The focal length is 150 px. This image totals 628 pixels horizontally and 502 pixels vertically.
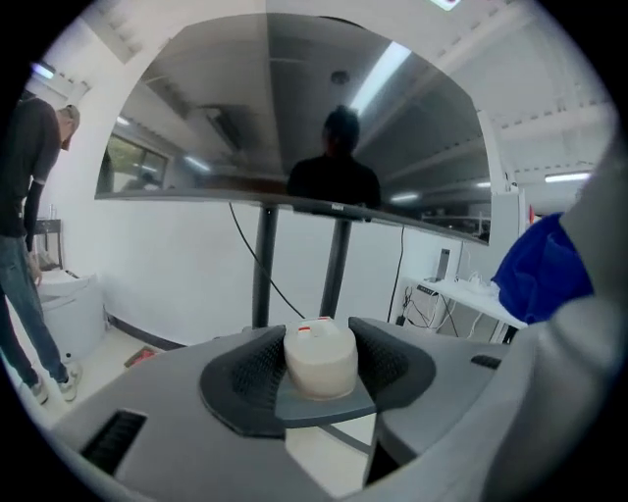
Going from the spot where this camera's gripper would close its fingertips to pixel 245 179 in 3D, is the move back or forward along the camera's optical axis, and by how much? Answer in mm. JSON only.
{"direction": "forward", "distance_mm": 109}

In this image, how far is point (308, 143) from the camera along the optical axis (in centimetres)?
22.7

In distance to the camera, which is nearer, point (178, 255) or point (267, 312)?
point (267, 312)

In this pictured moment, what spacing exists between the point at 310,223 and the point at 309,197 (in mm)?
489

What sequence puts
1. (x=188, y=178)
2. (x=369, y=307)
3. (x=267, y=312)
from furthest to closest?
(x=369, y=307) > (x=267, y=312) > (x=188, y=178)

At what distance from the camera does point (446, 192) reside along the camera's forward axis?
289 millimetres

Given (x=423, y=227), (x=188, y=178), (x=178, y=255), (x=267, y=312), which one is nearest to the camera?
(x=188, y=178)

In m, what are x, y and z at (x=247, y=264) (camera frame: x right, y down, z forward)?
(-0.332, 0.076, 0.693)

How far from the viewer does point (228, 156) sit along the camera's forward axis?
8.12 inches

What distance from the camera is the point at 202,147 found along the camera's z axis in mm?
194

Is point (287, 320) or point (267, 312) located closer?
point (267, 312)

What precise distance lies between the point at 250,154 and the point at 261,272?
263 millimetres

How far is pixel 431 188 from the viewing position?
0.280 meters

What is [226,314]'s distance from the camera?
69.8 centimetres

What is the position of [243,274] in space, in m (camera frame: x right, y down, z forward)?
(-0.356, 0.126, 0.695)

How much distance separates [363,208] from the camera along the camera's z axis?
25.7cm

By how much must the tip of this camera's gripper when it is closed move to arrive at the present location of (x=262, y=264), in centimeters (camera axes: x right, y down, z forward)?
(-13.9, -1.5, 24.8)

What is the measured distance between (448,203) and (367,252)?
53.7 cm

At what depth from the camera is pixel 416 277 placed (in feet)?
2.822

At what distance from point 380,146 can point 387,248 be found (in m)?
0.694

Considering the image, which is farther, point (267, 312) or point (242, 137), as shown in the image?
point (267, 312)

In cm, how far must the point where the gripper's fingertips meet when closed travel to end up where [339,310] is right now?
78.7

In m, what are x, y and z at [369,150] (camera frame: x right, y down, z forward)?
(0.106, -0.191, 0.246)

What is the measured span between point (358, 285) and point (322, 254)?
0.966 ft

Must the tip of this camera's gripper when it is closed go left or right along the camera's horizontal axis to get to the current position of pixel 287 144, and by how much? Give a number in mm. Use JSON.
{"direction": "left", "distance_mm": 56}

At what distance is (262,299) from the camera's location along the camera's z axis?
0.367m

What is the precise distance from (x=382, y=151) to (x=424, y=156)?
120 mm
